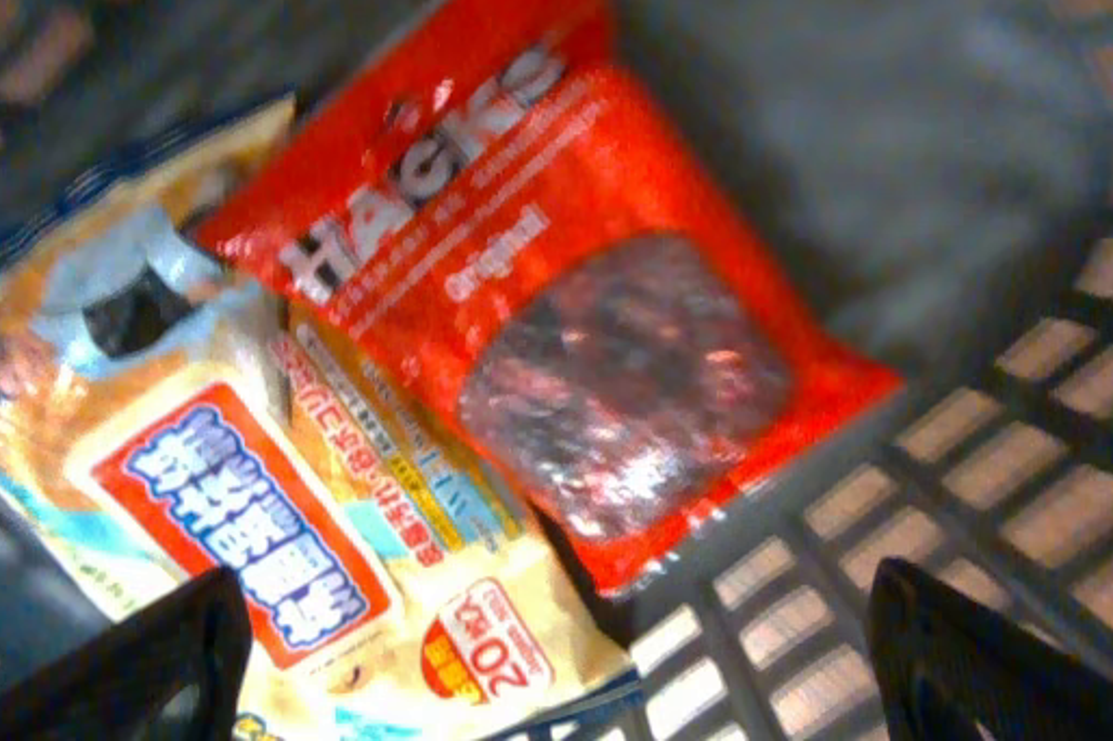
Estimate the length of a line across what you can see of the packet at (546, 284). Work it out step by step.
True span ≈ 15.4 cm
Edges: (361, 71), (730, 496)
Span in the image = sqrt((730 - 361)^2 + (496 - 71)^2) = 563 px
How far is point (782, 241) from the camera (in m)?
0.213
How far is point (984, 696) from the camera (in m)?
0.070
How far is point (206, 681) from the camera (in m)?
0.084
